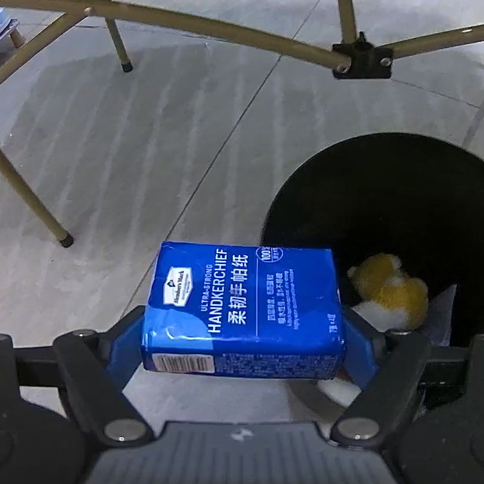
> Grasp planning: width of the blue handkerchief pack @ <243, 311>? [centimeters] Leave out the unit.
6.9
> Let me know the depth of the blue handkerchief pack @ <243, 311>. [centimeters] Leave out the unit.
13.5
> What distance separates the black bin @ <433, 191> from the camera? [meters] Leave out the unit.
0.332
